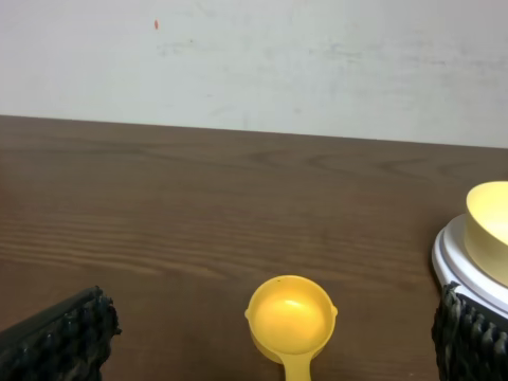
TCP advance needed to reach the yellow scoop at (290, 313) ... 13.3cm.
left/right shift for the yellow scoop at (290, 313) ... 1.0cm right.
